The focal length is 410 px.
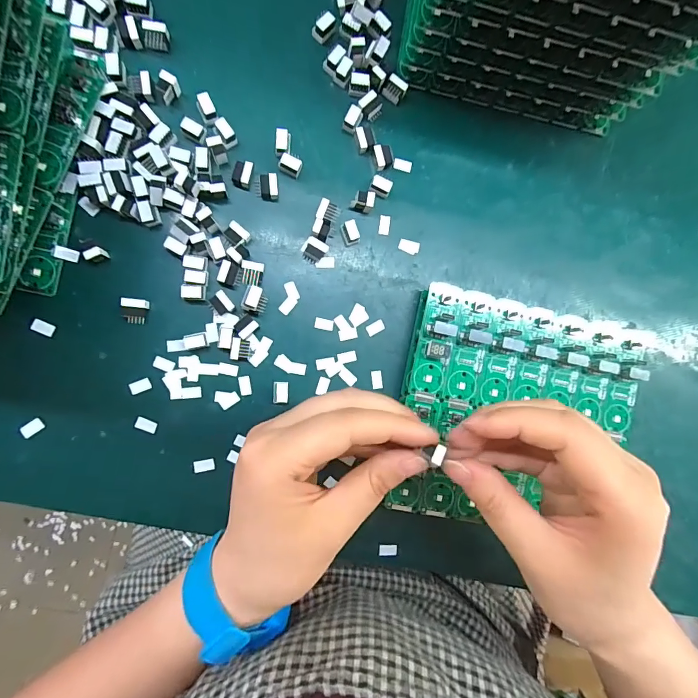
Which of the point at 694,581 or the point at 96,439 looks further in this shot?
the point at 694,581

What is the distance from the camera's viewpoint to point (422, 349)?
248 mm

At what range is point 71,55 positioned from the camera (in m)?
0.227

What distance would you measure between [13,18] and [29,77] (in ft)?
0.076

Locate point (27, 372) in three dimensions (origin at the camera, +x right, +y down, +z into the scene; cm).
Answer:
(-18.2, 1.3, 23.1)

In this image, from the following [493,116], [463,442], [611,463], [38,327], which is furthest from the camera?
[493,116]

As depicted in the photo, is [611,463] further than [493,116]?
No

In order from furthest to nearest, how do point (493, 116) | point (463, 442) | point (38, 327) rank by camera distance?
point (493, 116)
point (38, 327)
point (463, 442)

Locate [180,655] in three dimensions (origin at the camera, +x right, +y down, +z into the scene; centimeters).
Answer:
(-8.5, 15.4, 20.6)

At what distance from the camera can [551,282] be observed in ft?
0.912

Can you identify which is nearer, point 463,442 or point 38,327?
point 463,442

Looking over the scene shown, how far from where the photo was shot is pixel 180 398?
241 millimetres

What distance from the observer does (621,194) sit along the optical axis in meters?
0.287

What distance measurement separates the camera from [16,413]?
229 millimetres

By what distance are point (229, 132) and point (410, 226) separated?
12.1 cm

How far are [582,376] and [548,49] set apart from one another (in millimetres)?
194

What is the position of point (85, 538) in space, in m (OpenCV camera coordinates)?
(-0.581, 0.417, 0.900)

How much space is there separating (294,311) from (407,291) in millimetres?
74

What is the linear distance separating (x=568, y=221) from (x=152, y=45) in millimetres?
282

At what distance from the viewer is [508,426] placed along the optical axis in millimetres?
167

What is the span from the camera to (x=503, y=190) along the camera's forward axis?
0.271 meters

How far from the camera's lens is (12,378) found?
0.231 metres

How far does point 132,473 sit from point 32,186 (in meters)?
0.160
